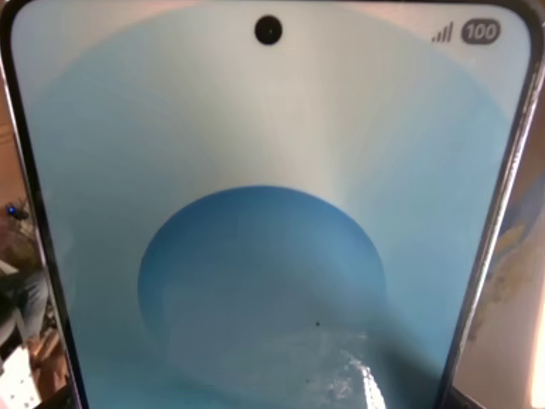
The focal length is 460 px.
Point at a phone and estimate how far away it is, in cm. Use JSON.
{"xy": [271, 133], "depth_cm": 6.6}
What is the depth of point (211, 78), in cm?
6.3
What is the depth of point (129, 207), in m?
0.071
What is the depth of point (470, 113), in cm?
6.4
